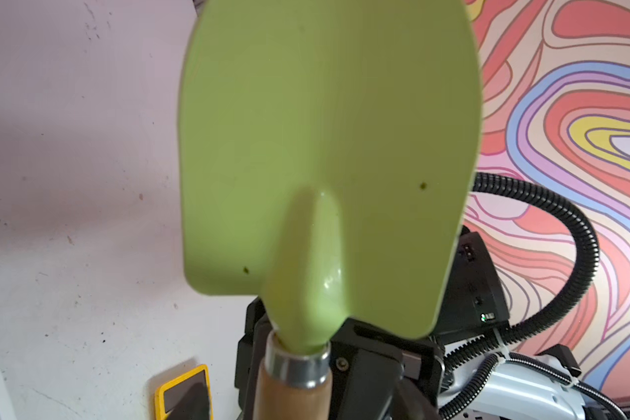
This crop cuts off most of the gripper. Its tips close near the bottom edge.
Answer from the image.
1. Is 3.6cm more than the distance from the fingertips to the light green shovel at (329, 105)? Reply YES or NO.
NO
